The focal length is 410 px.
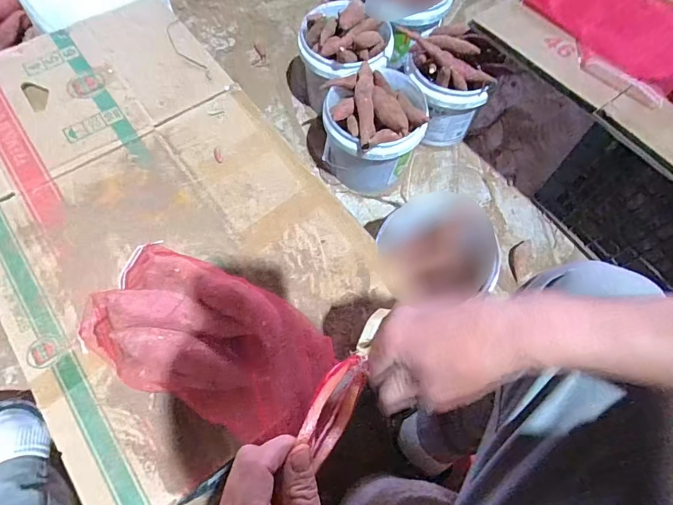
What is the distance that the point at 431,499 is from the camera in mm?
504

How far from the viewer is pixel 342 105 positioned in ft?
2.66

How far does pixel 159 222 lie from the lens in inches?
22.41

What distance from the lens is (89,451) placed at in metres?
0.45

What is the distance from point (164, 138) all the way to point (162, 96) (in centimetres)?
8.4

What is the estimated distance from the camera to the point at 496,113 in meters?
1.10

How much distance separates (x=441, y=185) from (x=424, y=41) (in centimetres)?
32.3

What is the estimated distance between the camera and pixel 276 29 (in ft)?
3.90

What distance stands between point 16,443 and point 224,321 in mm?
462

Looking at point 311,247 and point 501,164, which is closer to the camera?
point 311,247

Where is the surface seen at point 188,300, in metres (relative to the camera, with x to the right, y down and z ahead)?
(-0.162, 0.052, 0.450)

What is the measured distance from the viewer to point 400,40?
3.346 ft

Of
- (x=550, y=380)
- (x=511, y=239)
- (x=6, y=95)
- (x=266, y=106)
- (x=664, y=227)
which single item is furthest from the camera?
(x=266, y=106)

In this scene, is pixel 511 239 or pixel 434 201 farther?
pixel 511 239

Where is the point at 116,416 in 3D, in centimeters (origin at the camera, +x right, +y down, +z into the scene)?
(-24.9, 18.6, 46.4)

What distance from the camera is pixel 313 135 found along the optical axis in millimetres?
1040

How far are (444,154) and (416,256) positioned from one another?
1.278ft

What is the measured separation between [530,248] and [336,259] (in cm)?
58.1

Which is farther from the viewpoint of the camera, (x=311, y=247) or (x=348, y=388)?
(x=311, y=247)

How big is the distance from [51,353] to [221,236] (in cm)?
24.2

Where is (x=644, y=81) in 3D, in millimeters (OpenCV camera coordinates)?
(537, -298, 716)

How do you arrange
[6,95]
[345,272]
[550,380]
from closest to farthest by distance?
[550,380], [345,272], [6,95]

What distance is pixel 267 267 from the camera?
21.26 inches
